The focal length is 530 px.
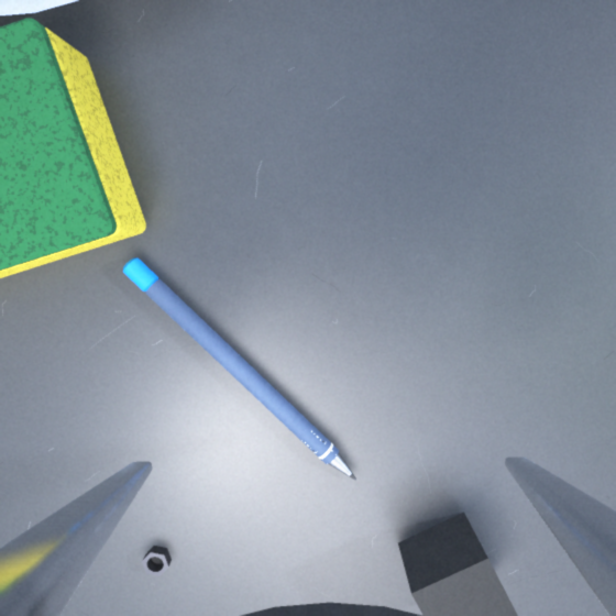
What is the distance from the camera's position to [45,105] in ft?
0.507

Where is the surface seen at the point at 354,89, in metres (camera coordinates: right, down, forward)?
(0.017, -0.078, 0.187)

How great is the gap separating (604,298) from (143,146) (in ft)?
0.591

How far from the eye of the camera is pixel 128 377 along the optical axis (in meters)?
0.205

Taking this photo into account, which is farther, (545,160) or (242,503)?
(242,503)

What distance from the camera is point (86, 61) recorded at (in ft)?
0.599

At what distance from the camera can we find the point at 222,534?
216 millimetres

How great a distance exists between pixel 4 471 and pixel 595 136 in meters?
0.260

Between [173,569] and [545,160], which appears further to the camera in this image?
[173,569]

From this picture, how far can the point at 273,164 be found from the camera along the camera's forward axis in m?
0.192

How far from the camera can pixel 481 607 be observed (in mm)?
187

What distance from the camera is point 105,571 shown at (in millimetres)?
219

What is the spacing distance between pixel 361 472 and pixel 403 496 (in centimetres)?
2.0

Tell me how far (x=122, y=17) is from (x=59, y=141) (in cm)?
6.0

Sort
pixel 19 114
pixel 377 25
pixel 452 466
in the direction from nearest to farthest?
pixel 19 114 < pixel 377 25 < pixel 452 466

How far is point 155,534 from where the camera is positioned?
0.216 meters

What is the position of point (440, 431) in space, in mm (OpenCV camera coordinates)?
(52, 49, 208)
